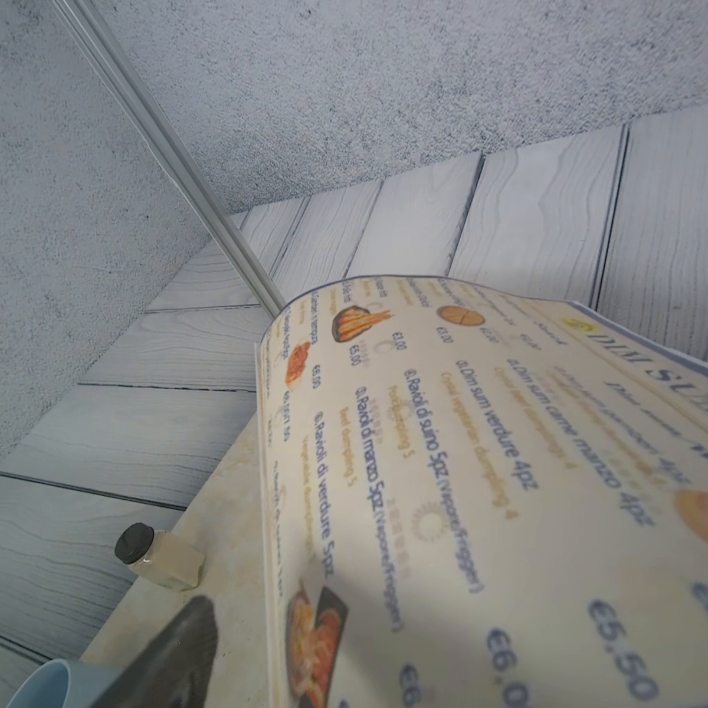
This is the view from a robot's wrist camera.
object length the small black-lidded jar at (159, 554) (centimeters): 10
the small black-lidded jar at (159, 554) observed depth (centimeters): 45
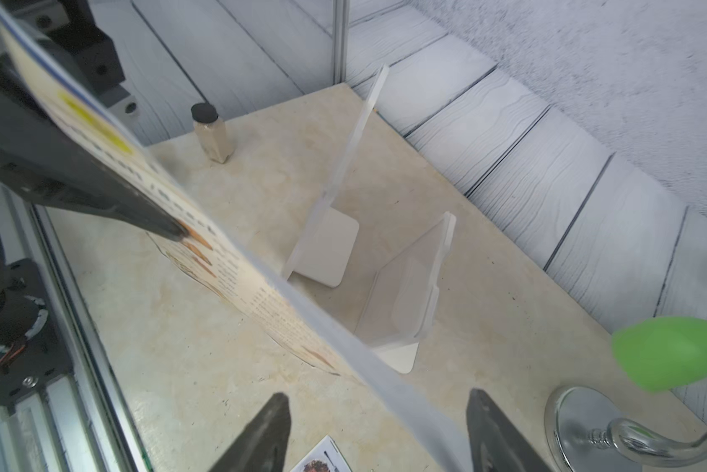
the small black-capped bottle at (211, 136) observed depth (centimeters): 54
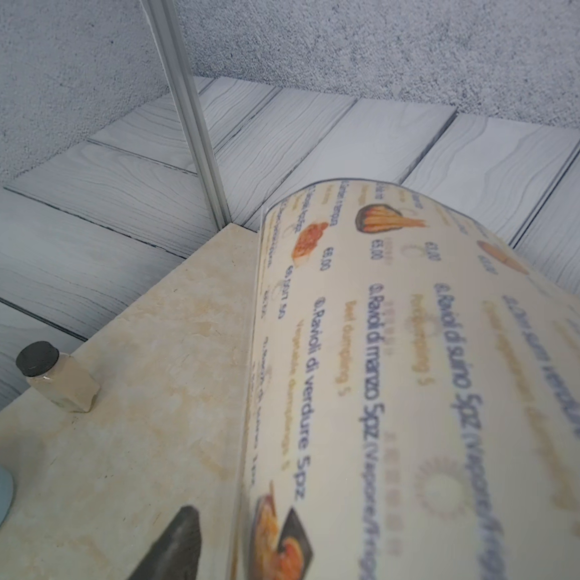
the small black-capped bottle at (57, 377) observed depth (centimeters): 40
